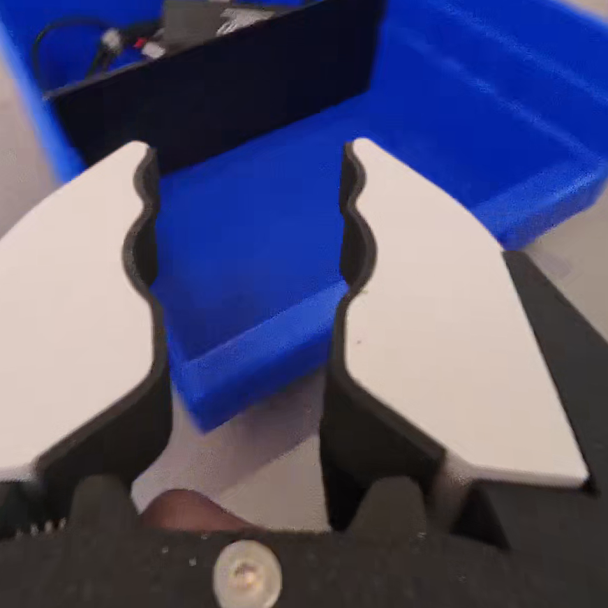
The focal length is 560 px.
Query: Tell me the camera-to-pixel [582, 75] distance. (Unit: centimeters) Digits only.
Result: 23.2
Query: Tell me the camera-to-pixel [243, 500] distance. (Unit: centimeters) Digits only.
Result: 22.2
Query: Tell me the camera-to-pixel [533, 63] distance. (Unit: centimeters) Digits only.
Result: 24.4
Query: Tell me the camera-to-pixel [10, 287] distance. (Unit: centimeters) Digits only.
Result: 8.2
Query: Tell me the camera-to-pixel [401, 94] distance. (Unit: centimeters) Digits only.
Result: 31.9
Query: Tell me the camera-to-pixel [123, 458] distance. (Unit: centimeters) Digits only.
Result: 7.5
